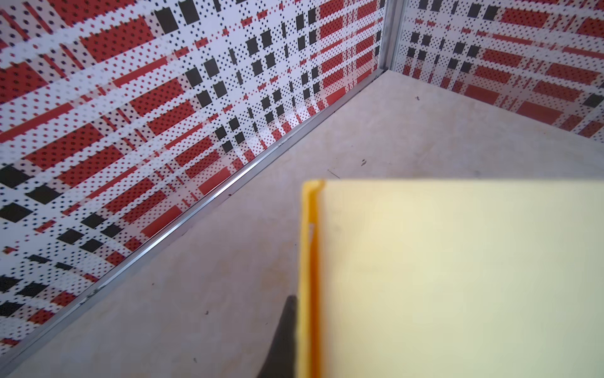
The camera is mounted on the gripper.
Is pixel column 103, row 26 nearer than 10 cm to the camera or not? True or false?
False
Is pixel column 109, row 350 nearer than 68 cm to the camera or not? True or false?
True
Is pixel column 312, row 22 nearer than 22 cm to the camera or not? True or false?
False
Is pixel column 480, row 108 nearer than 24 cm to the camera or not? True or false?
False
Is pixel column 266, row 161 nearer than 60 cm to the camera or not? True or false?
True
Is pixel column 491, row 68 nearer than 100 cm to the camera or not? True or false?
True
